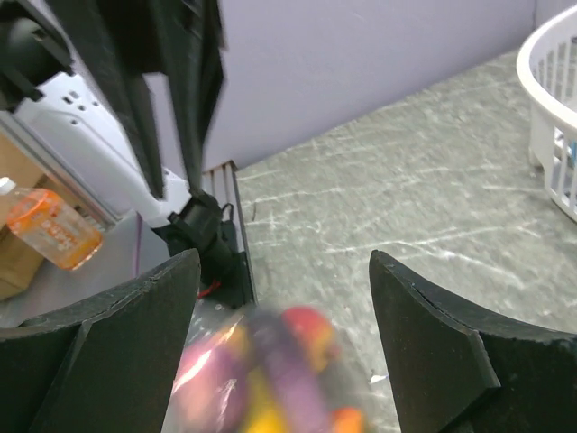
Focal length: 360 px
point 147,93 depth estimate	17.5 cm
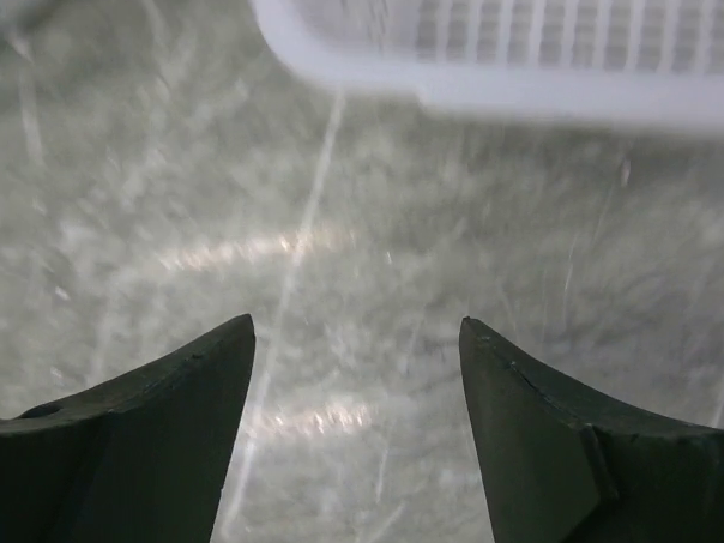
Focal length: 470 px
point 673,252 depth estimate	23.2 cm
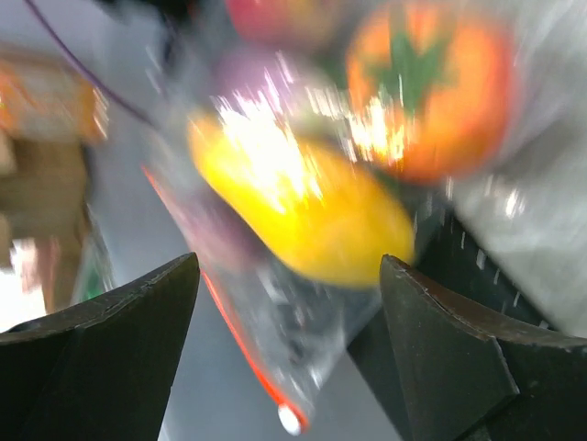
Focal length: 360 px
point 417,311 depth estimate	10.0 cm
